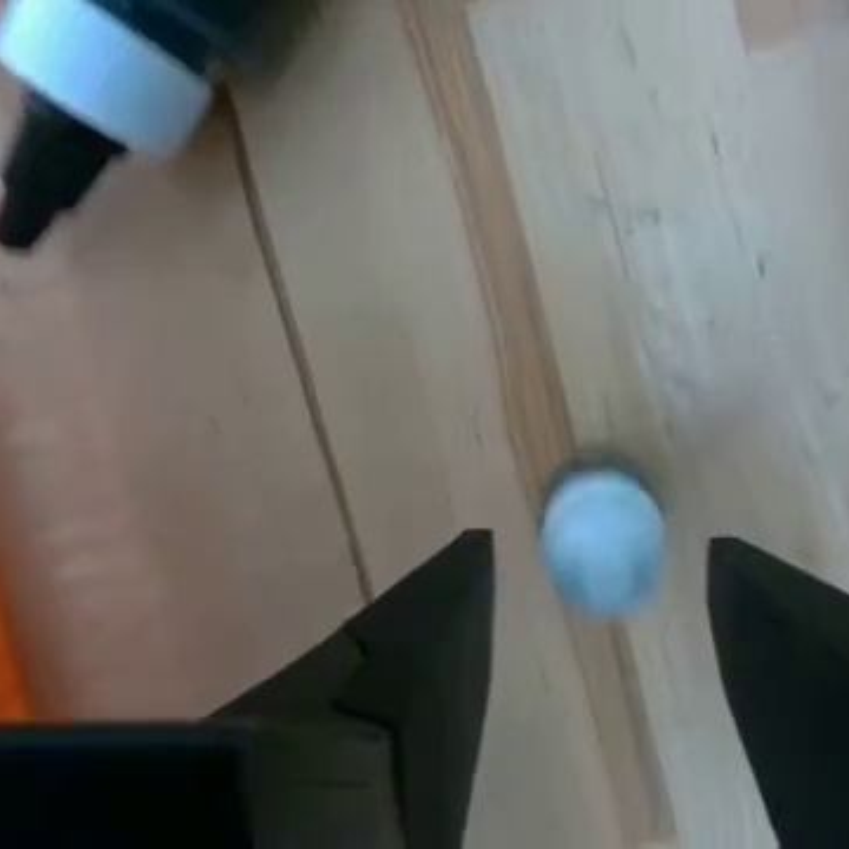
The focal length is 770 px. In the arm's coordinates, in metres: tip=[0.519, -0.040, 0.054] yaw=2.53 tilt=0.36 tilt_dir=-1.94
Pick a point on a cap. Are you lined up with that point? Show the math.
Cap: pixel (602, 541)
Spot straight below the gripper: (603, 566)
Gap right in the image ~ 0.000 m
Gap up in the image ~ 0.006 m
Image right, in the arm's axes = (cos(yaw), sin(yaw)) = (cos(2.53), sin(2.53)) = (-0.819, 0.574)
Image up, in the arm's axes = (-sin(yaw), cos(yaw)) = (-0.574, -0.819)
Move = gap right * image right + gap up * image up = 0.000 * (-0.819, 0.574) + 0.006 * (-0.574, -0.819) = (-0.003, -0.005) m
Goal = tip + move = (0.519, -0.040) + (-0.003, -0.005) = (0.516, -0.045) m
Length of the move = sqrt((-0.003)**2 + (-0.005)**2) = 0.006 m
Lined up (within 0.02 m)? 0.006 < 0.02, so yes
